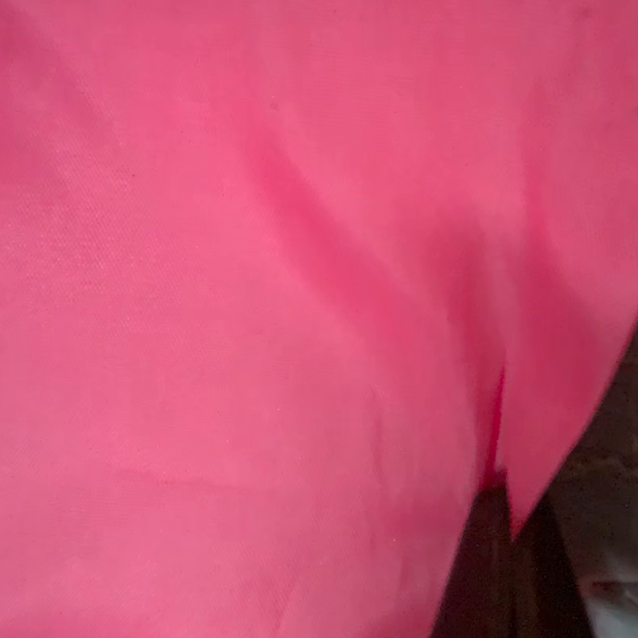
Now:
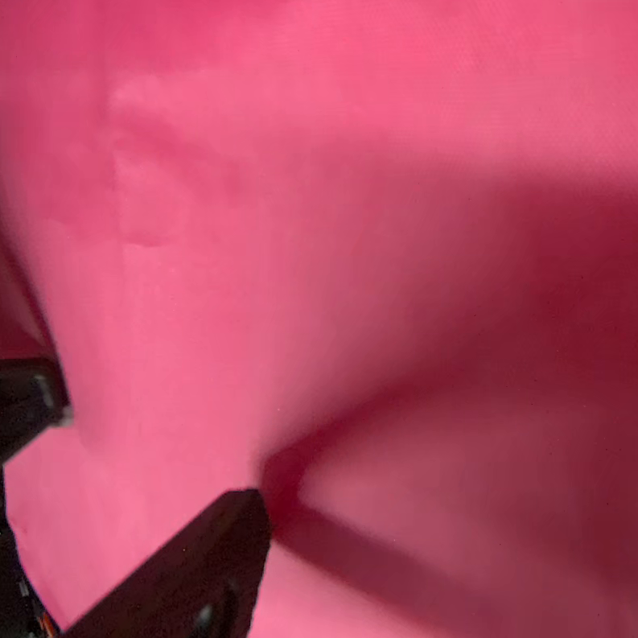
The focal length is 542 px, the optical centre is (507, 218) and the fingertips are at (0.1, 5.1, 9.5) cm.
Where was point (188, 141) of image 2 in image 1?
out of view
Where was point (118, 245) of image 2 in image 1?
out of view
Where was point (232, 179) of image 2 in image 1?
[6, 30]
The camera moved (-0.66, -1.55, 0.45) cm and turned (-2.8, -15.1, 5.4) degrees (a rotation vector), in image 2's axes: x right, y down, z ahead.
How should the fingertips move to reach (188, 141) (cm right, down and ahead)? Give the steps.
Match in image 1: out of view, so can't triangulate
Estimated depth ≈ 9.1 cm
Right of the camera = (x - centre x) * depth / focal length = (188 - 507) * 9.1 / 542 = -5.4 cm
Down from the camera = (y - centre y) * depth / focal length = (141 - 218) * 9.1 / 542 = -1.3 cm
Offset = (right, down, depth) - fingertips = (-5.4, -1.3, 9.1) - (0.1, 5.1, 9.5) = (-5.5, -6.4, -0.4) cm
Would the fingertips close on that exact spot? no
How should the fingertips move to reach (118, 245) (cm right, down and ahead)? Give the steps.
Match in image 1: out of view, so can't triangulate
Estimated depth ≈ 10.6 cm
Right of the camera = (x - centre x) * depth / focal length = (118 - 507) * 10.6 / 542 = -7.6 cm
Down from the camera = (y - centre y) * depth / focal length = (245 - 218) * 10.6 / 542 = 0.5 cm
Offset = (right, down, depth) - fingertips = (-7.6, 0.5, 10.6) - (0.1, 5.1, 9.5) = (-7.7, -4.6, 1.1) cm
Would the fingertips close on that exact spot? no
